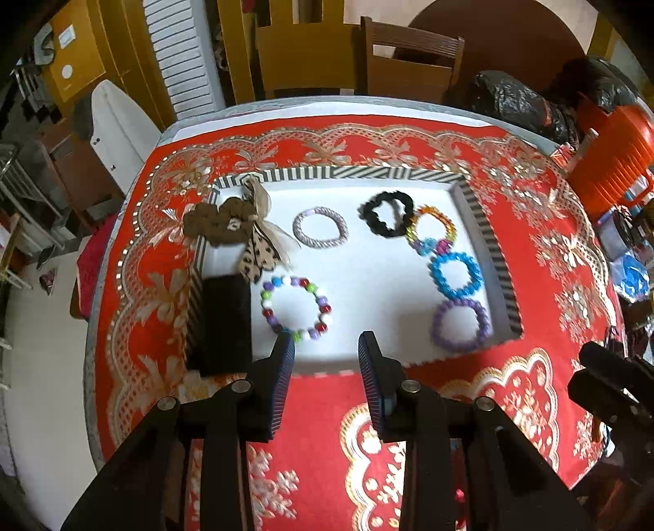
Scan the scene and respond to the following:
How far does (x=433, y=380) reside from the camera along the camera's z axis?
0.713ft

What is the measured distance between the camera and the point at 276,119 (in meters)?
0.399

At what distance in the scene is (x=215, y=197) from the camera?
0.910 ft

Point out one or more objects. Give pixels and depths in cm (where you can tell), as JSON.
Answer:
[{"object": "multicoloured bead bracelet", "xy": [296, 309]}, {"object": "white tray", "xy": [474, 213], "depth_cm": 27.9}, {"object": "black scrunchie", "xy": [386, 213], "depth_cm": 29.8}, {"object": "blue bead bracelet", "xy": [456, 275]}, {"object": "purple bead bracelet", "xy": [462, 325]}, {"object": "orange-yellow bead bracelet", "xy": [433, 223]}]

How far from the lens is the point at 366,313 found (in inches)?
9.63

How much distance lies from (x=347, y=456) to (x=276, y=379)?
0.167m

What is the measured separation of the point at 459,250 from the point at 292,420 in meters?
0.266

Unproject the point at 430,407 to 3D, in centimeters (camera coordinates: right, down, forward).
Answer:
(3.3, 4.2, 6.7)

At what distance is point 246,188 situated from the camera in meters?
0.269

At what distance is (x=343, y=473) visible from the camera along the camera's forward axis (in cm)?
17.8

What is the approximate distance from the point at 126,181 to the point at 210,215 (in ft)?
2.411

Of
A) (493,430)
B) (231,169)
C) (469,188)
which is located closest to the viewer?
(493,430)

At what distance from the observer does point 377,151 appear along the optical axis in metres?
0.357

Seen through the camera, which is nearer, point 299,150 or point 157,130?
point 299,150

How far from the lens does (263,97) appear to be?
81.0 cm

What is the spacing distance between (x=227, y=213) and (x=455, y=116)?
535 mm

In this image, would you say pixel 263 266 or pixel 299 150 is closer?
pixel 263 266

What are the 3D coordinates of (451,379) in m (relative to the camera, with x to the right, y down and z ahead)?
(0.126, 0.107, 0.217)
